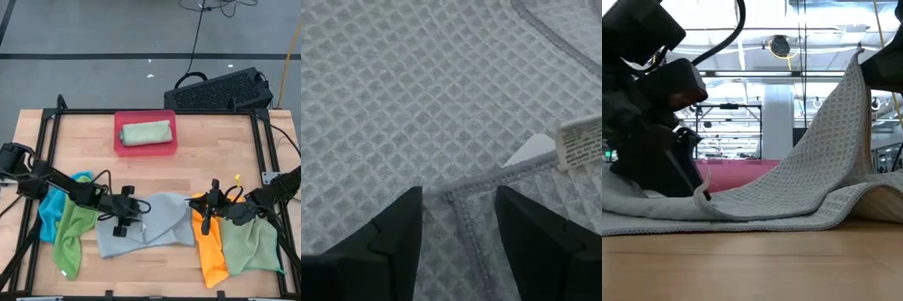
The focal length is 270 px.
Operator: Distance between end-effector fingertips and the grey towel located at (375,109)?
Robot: 59 mm.
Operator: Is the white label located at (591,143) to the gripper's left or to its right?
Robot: Right.
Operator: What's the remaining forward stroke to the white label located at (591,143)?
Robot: 15 mm.
